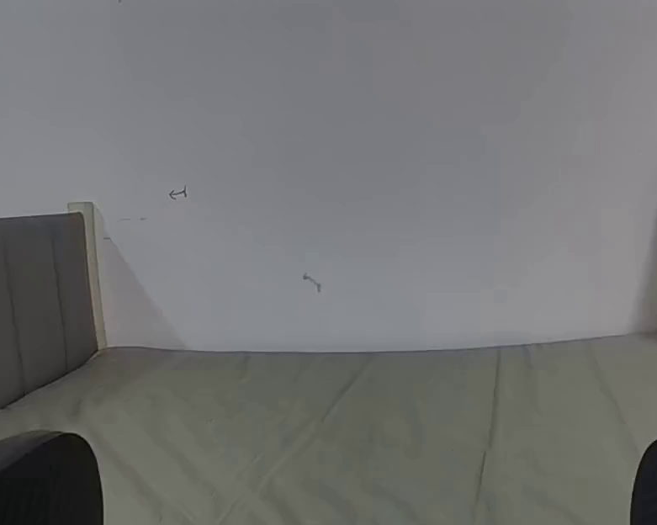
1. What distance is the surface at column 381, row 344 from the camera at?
approx. 114.4 centimetres
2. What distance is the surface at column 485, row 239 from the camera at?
approx. 107.9 centimetres
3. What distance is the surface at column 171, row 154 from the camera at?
approx. 115.3 centimetres
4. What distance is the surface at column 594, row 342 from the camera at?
approx. 100.9 centimetres
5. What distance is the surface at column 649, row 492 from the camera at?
approx. 7.4 centimetres
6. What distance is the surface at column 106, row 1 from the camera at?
approx. 111.7 centimetres
